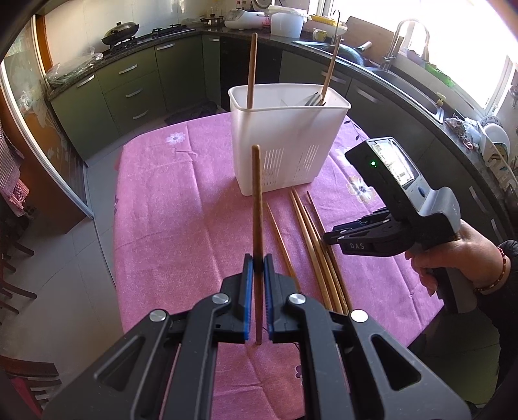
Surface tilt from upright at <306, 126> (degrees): 2 degrees
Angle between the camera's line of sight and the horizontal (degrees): 59 degrees
